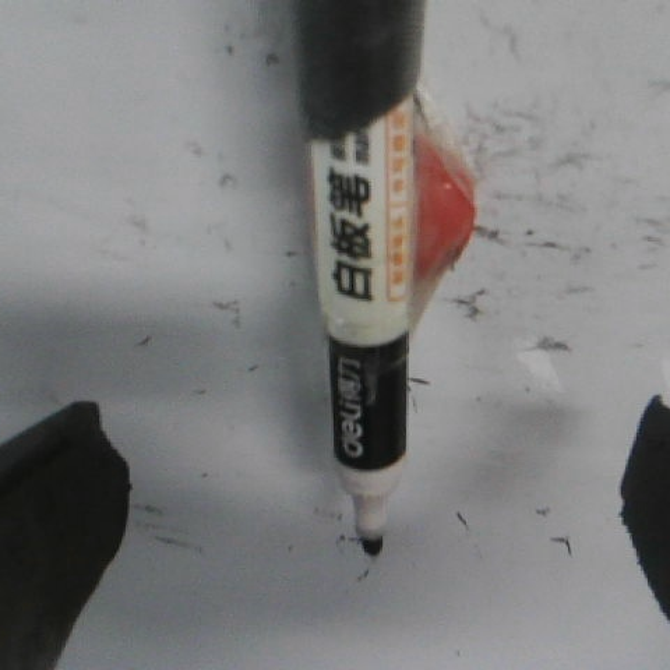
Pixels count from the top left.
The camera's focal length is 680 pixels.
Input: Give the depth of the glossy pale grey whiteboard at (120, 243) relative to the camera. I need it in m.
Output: 0.136 metres.
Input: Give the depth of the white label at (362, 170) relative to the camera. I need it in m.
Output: 0.097 metres.
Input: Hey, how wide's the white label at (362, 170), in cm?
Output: 1.5 centimetres.
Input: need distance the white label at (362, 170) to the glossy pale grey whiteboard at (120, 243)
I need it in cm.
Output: 6.3 centimetres.
